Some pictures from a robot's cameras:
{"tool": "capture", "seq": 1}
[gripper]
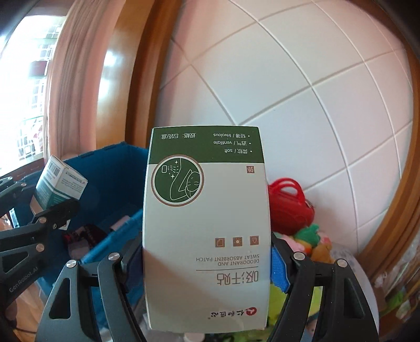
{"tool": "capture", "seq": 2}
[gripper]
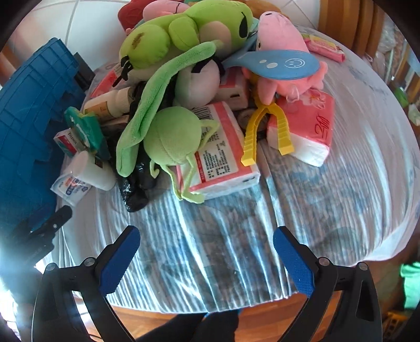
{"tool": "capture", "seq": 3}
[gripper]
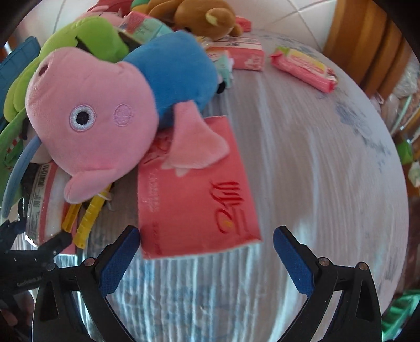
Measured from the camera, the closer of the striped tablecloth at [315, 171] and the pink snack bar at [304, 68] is the striped tablecloth.
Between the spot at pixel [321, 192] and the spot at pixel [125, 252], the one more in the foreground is the spot at pixel [125, 252].
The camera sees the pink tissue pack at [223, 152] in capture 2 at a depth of 6.9 inches.
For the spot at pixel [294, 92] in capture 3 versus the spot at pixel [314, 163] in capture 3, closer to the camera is the spot at pixel [314, 163] in capture 3.
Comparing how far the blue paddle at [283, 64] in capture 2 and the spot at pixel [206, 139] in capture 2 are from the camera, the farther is the spot at pixel [206, 139] in capture 2.
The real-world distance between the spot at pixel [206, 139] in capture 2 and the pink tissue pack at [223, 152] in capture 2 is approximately 0.9 inches.
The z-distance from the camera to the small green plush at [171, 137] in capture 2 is 5.9 inches.
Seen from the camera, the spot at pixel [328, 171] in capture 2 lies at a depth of 7.5 inches.
